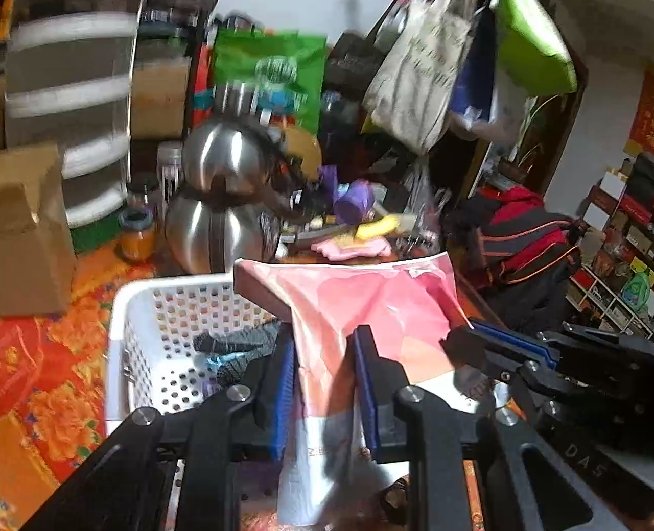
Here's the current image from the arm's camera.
z offset the spot at (569, 152) from the spot at (454, 351) = 2074 millimetres
measured distance the spot at (241, 157) to the spot at (329, 337) = 264 millimetres
distant one of the spot at (430, 237), the spot at (329, 337) = The spot at (430, 237)
the spot at (241, 157) z-depth = 325 millimetres
measured depth of the spot at (98, 283) = 381 millimetres
estimated 3D distance, the spot at (98, 283) to the spot at (569, 152) = 3451 millimetres
estimated depth of the spot at (259, 70) = 805 millimetres
